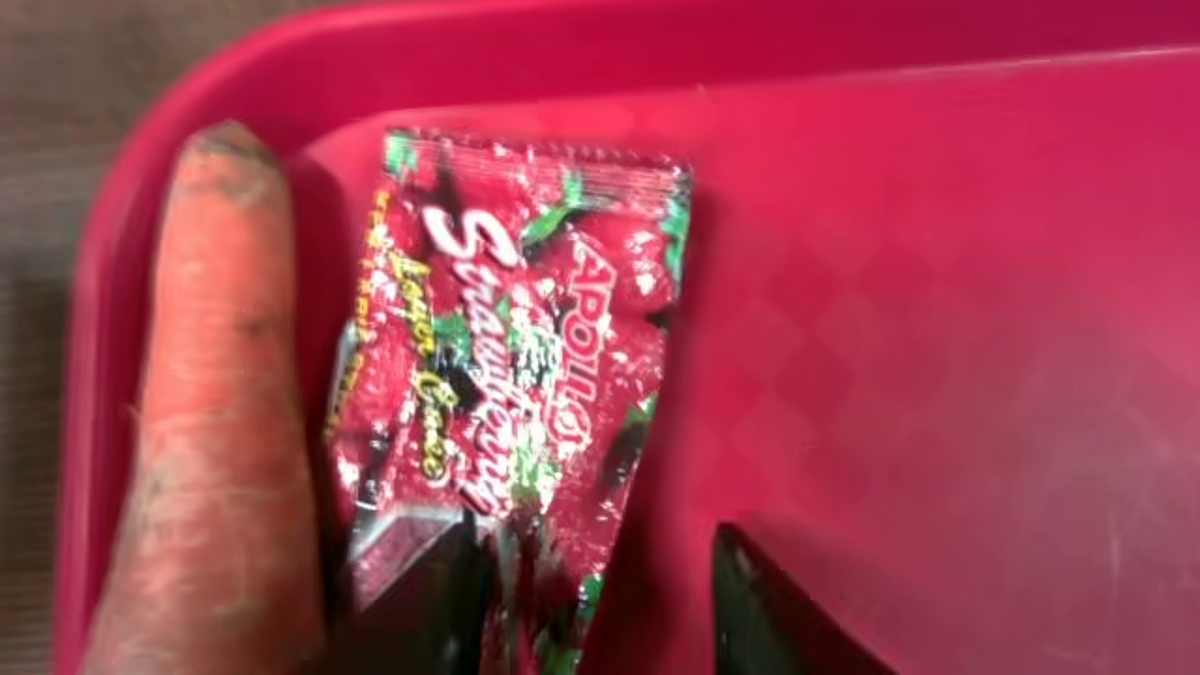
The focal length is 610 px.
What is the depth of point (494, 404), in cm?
10.3
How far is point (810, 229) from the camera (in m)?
0.119
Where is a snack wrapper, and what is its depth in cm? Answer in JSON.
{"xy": [501, 353], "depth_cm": 10.5}
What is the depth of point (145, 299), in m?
0.103
